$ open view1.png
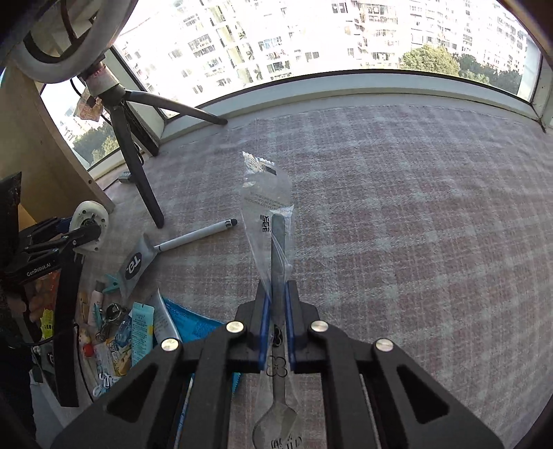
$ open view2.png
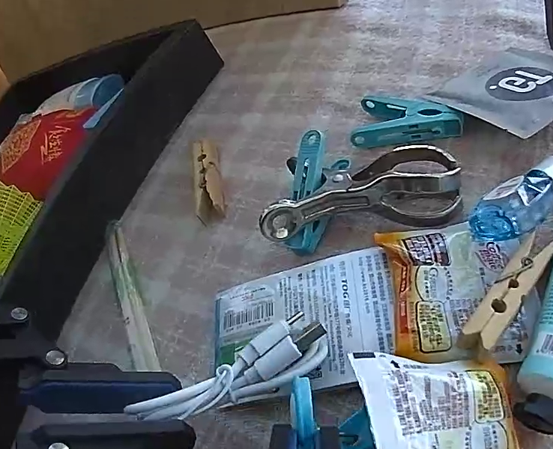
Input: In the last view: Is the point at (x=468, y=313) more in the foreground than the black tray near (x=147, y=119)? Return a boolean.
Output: True
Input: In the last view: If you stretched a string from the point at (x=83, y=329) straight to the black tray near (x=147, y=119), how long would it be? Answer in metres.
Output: 0.139 metres or so.
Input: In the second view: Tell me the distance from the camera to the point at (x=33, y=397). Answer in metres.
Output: 0.135 metres.
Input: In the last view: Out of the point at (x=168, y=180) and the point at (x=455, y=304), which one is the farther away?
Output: The point at (x=168, y=180) sits farther back.
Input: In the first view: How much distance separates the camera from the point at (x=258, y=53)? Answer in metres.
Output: 0.231 metres or so.
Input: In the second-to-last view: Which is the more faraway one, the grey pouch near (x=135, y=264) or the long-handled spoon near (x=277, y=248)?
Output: the grey pouch
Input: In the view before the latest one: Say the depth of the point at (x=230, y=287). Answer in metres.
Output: Its depth is about 0.186 metres.
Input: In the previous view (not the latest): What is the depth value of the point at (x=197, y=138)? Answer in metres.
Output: It's about 0.304 metres away.
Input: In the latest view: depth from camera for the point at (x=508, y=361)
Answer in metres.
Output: The point at (x=508, y=361) sits about 0.132 metres away.
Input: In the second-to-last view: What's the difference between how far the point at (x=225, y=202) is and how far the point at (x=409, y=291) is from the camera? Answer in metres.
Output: I'd say 0.086 metres.
